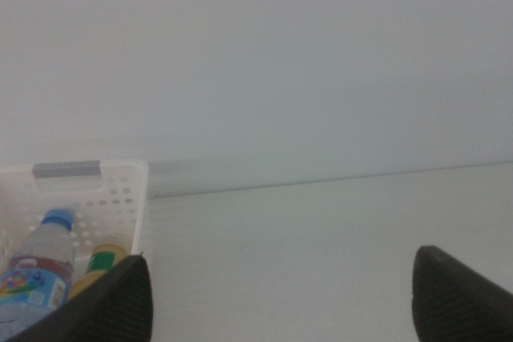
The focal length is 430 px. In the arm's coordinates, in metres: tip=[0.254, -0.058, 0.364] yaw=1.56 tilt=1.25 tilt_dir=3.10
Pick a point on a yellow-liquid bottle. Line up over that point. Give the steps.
Yellow-liquid bottle: at (103, 261)
Spot straight below the gripper: below the image
Error right in the image ≈ -0.184 m
Error up in the image ≈ 0.251 m
Image right, in the arm's axes = (cos(yaw), sin(yaw)) = (cos(1.56), sin(1.56)) = (0.011, 1.000)
Image up, in the arm's axes = (-sin(yaw), cos(yaw)) = (-1.000, 0.011)
Move = error right × image right + error up × image up = -0.184 × (0.011, 1.000) + 0.251 × (-1.000, 0.011) = (-0.253, -0.181) m
Goal = tip + move = (0.254, -0.058) + (-0.253, -0.181) = (0.001, -0.239) m
Length of the move = √((-0.253)² + (-0.181)²) = 0.311 m
Lined up already (within 0.02 m)? 0.311 ≥ 0.02, so no
